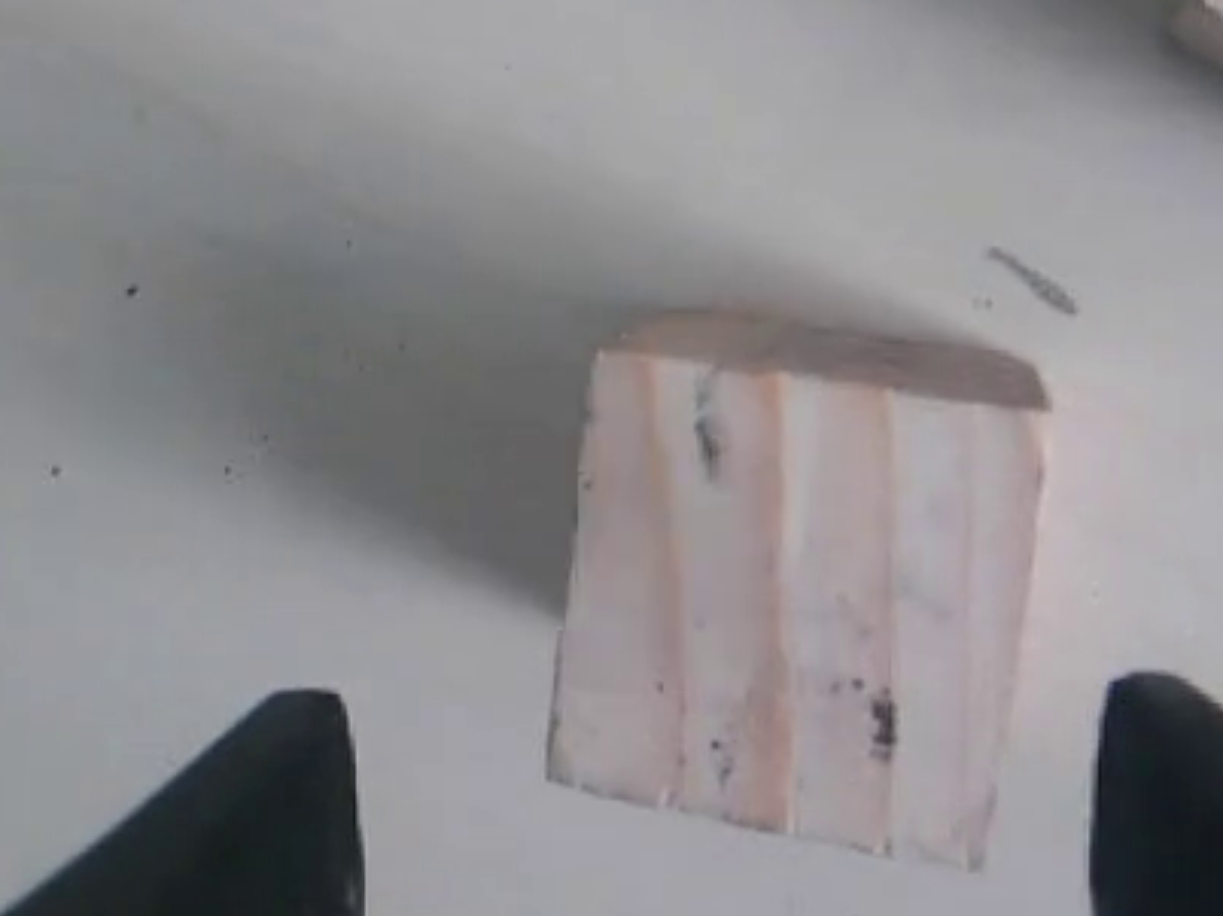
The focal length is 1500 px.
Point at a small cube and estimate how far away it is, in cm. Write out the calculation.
Position in the image: (795, 616)
Edges: (576, 552), (1025, 616)
Size in pixels = sqrt((1025 - 576)**2 + (616 - 552)**2) = 454 px
Real size ~ 4.8 cm
Distance = focal length * real size / size in pixels = 1500 * 4.8 / 454 = 15.9 cm
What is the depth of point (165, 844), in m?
0.09
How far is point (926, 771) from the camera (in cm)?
16.0
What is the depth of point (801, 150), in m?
0.20
